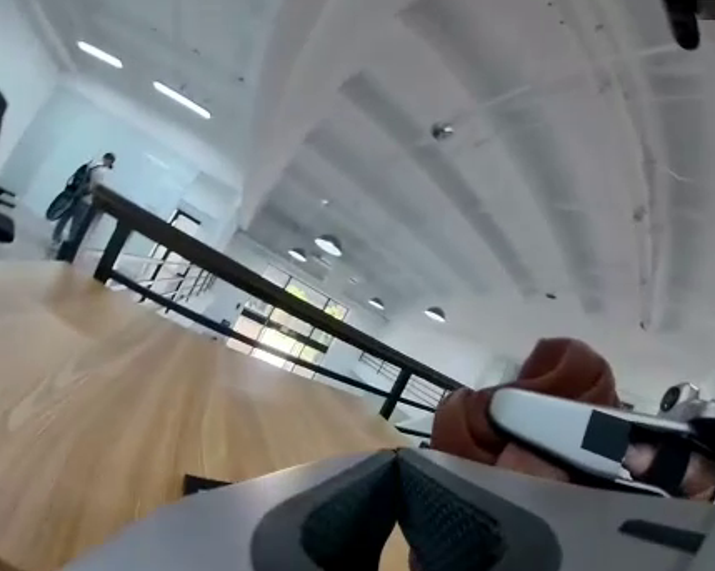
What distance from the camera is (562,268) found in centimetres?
373.8

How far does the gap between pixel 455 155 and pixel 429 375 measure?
3126 mm

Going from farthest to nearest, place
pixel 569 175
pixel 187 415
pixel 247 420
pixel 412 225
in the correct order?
pixel 412 225
pixel 569 175
pixel 247 420
pixel 187 415

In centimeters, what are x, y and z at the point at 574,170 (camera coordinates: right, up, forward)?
(238.7, 143.5, 221.1)

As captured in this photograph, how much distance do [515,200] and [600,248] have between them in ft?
4.929

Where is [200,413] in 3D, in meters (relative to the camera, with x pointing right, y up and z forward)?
(-0.277, -0.208, 0.372)

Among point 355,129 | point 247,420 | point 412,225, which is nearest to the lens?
point 247,420

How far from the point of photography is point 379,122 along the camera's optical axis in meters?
3.431

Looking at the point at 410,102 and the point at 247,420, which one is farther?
the point at 410,102

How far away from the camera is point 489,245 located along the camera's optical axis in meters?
4.543

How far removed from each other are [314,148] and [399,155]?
1.714m

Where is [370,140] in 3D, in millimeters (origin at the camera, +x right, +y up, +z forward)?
(163, 2323, 3871)

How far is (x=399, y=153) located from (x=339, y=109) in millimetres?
1130

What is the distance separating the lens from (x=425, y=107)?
2797 mm

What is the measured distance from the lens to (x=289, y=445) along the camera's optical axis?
419 millimetres

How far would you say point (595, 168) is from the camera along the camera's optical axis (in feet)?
6.501

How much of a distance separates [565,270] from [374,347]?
14.761 feet

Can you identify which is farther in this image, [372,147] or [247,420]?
[372,147]

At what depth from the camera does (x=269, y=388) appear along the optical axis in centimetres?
66.0

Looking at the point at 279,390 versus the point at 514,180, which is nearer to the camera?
the point at 279,390

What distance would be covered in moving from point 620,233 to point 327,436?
13.432 ft

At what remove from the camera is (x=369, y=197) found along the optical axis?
202.05 inches

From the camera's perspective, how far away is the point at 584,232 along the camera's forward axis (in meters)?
2.785
